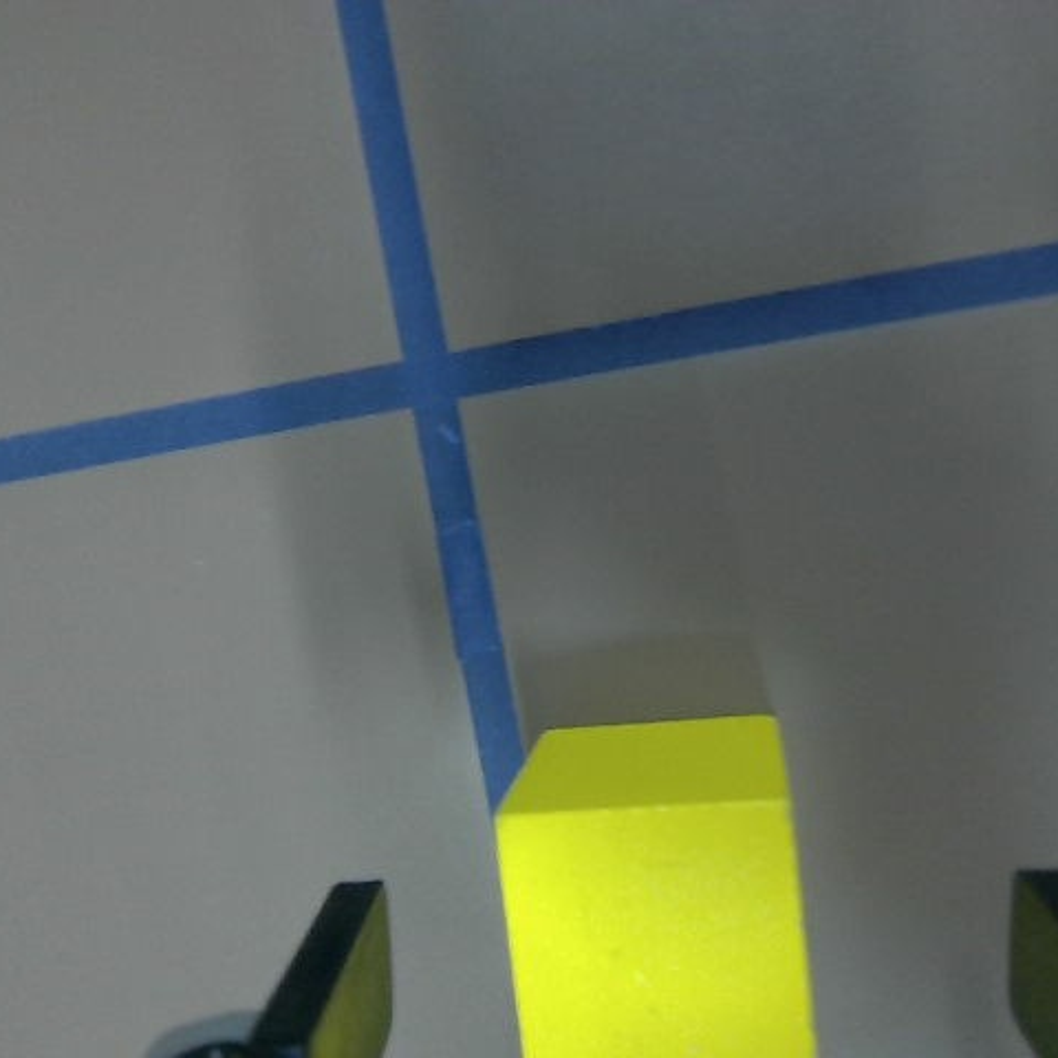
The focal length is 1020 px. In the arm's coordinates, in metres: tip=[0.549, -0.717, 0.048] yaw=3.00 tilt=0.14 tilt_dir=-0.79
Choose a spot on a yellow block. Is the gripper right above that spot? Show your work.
Yellow block: pixel (653, 904)
Going straight down, the gripper lands at: (694, 892)
Gap right in the picture ~ -0.007 m
Gap up in the picture ~ -0.002 m
Picture right, in the arm's axes = (cos(yaw), sin(yaw)) = (cos(3.00), sin(3.00)) = (-0.990, 0.141)
Picture up, in the arm's axes = (-sin(yaw), cos(yaw)) = (-0.141, -0.990)
Move = gap right * picture right + gap up * picture up = -0.007 * (-0.990, 0.141) + (-0.002) * (-0.141, -0.990) = (0.007, 0.001) m
New position = tip + move = (0.549, -0.717) + (0.007, 0.001) = (0.556, -0.716) m
Length of the move = sqrt(0.007**2 + 0.001**2) = 0.007 m
Lined up (within 0.02 m)? 0.007 < 0.02, so yes
